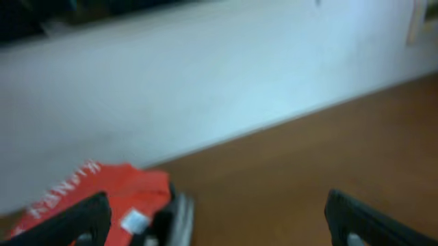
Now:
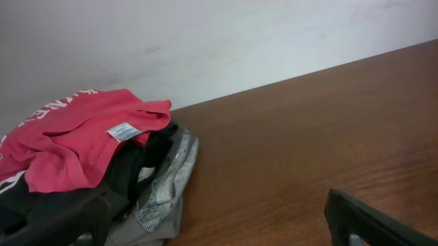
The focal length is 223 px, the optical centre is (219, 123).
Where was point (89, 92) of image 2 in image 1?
[93, 168]
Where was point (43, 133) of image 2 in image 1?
hidden
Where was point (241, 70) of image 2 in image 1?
[227, 121]
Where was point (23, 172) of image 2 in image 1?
out of view
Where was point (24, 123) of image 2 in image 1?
[36, 212]
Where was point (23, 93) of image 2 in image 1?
[18, 156]
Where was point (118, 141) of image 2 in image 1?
[130, 232]
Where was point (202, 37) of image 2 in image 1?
[191, 96]
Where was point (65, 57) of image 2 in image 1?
[61, 122]
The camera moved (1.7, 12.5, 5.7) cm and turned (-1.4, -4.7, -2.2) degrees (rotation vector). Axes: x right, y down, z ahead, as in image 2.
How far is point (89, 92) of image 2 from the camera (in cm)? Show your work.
Match in image 1: (93, 168)
Lens distortion: small
With the camera's turn undone = (93, 168) rotated by (1.4, 4.7, 2.2) degrees = (115, 156)
Parallax in y = 156 - 92 = 64 px
Pixels from centre = 156 - 123 = 33 px
Depth = (focal length · move down - pixels from centre · move ahead) / parallax = (223 · 12.5 - 33 · 5.7) / 64 = (2787.5 - 188.1) / 64 = 2599.4 / 64 = 40.6 cm
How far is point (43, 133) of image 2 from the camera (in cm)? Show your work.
Match in image 1: hidden, so can't triangulate
Estimated depth ≈ 28.0 cm
